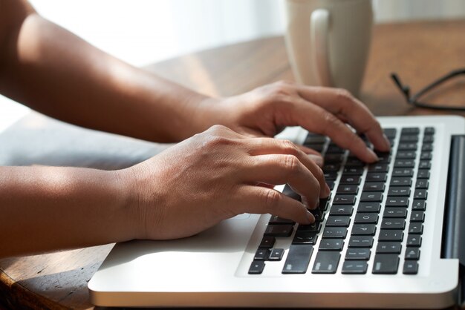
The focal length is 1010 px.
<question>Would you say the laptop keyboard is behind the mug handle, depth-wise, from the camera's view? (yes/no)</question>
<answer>no</answer>
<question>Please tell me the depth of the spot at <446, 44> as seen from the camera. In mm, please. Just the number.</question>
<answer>1135</answer>
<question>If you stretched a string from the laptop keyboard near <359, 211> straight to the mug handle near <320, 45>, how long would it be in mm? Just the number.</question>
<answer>274</answer>
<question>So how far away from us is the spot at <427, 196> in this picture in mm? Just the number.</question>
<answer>740</answer>
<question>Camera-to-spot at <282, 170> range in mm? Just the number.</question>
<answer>716</answer>
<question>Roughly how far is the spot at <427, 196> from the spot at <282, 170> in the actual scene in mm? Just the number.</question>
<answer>111</answer>
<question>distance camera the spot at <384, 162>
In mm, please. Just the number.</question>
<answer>822</answer>
